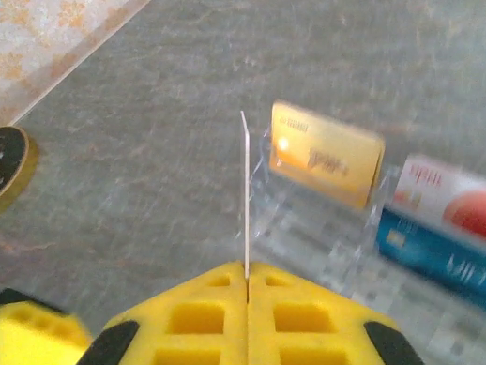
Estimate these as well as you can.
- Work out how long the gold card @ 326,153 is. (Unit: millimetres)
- 88 millimeters.
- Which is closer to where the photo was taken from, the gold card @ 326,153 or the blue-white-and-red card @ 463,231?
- The blue-white-and-red card.
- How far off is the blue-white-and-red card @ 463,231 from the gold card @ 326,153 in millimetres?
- 99 millimeters.
